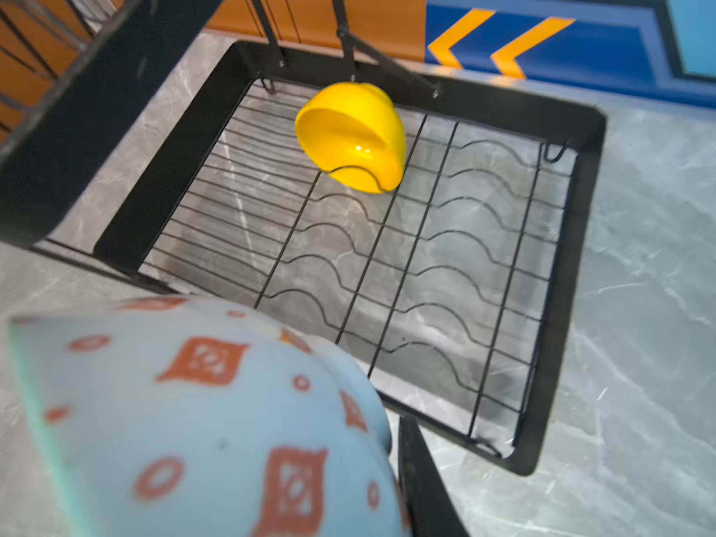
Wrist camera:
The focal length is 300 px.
### distance camera pixel (x=685, y=424)
23.1 cm.

### distance camera pixel (x=561, y=139)
29.2 cm.

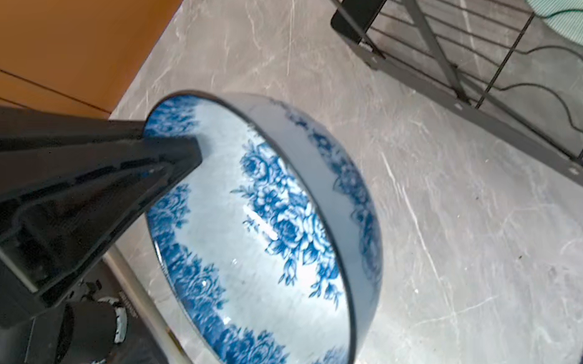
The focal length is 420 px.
### distance camera pixel (x=306, y=92)
48.6 cm.

### distance camera pixel (x=63, y=160)
16.5 cm.

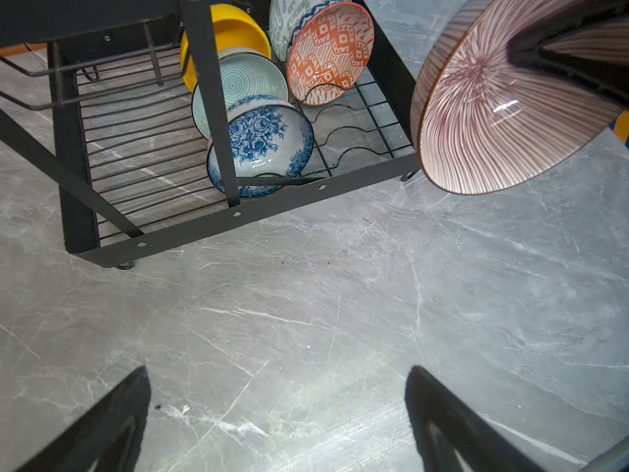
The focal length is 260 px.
### distance camera pixel (x=117, y=266)
26.7 cm.

### distance camera pixel (x=255, y=69)
27.8 cm.

